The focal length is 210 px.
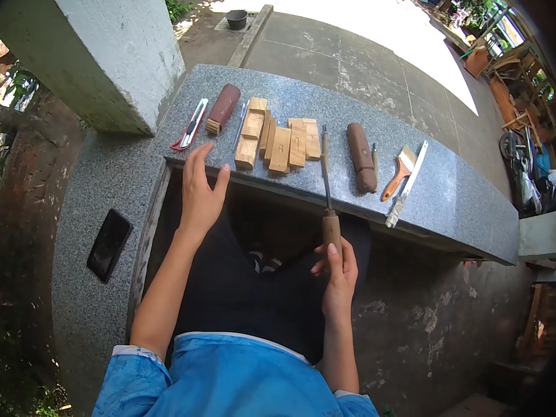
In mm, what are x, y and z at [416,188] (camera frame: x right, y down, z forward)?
(367, -51, 477)

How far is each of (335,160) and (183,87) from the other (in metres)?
0.419

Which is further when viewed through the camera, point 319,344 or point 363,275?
point 363,275

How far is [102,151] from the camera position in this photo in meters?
0.387

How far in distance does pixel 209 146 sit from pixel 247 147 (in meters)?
0.077

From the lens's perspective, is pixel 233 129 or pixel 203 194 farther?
pixel 233 129

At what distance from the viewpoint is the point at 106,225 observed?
1.156 ft

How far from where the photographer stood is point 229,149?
42.7 centimetres

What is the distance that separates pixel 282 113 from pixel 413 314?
141.9cm

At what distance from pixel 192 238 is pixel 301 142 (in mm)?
282

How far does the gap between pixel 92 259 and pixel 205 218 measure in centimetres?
31.0

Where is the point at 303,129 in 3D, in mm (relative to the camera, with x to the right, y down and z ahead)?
(57, -168, 435)

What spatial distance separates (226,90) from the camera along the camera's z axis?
0.406m

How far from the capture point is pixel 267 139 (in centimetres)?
41.0

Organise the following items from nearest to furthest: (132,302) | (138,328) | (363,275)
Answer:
(138,328) → (132,302) → (363,275)

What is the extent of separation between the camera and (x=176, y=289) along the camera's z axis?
1.038 feet

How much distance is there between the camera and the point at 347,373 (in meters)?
0.315

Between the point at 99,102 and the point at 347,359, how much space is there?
2.268 feet

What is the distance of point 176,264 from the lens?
31.5 centimetres

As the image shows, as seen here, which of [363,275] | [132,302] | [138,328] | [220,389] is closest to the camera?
[220,389]

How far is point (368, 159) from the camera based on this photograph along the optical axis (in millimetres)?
427

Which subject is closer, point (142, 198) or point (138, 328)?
point (138, 328)

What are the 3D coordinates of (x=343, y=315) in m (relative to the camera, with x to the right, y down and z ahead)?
(0.117, 0.184, 0.328)
